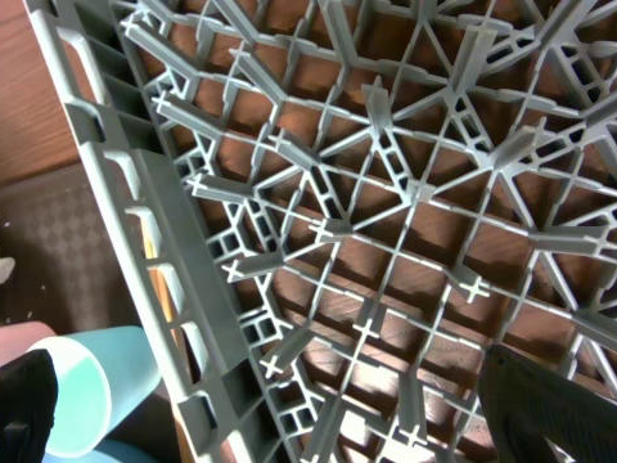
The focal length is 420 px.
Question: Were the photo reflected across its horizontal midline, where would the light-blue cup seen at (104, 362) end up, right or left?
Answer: left

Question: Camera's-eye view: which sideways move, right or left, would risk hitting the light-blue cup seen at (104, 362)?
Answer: left

